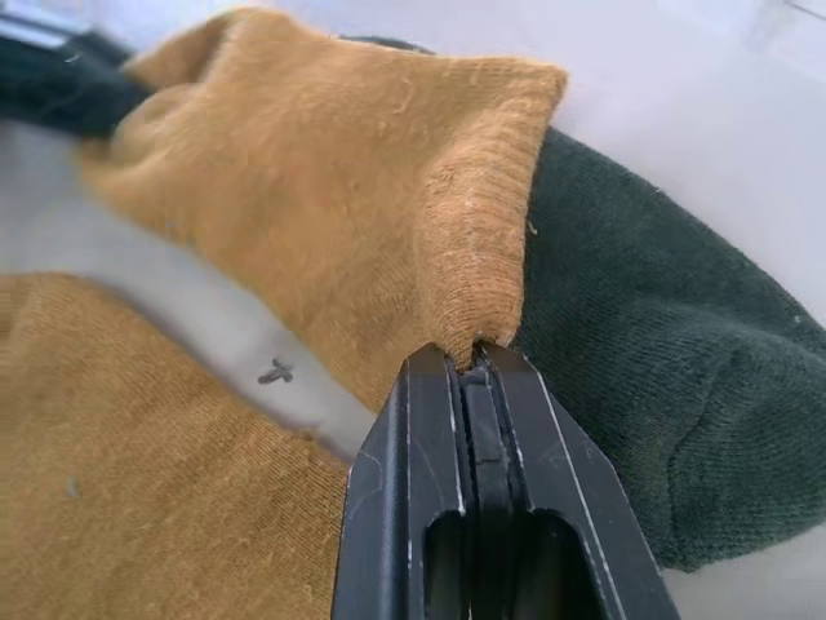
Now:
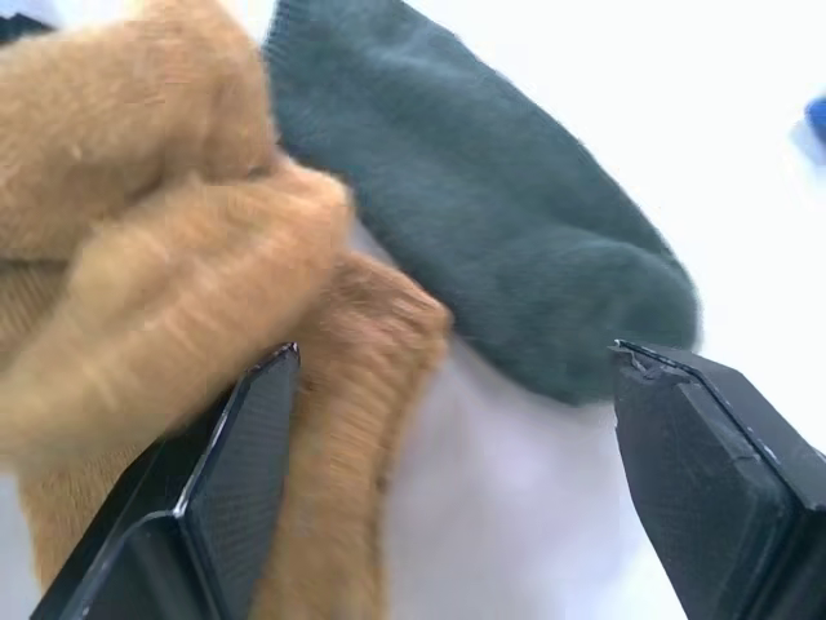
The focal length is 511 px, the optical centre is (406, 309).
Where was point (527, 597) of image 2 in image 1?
out of view
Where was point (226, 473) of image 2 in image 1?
on the gripper
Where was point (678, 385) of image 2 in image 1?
on the gripper
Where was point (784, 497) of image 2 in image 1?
on the gripper
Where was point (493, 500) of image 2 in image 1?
out of view
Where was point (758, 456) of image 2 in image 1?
on the gripper
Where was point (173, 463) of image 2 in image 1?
on the gripper
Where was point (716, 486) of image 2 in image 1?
on the gripper
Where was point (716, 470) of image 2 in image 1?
on the gripper
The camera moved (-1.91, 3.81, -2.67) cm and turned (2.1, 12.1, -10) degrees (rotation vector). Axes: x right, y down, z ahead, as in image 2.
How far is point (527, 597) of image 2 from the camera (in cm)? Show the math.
In image 1: out of view, so can't triangulate
Depth by eye ≈ 11.2 cm
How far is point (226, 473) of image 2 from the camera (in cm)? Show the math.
In image 1: it moves with the camera, so can't triangulate
Depth by eye ≈ 6.4 cm
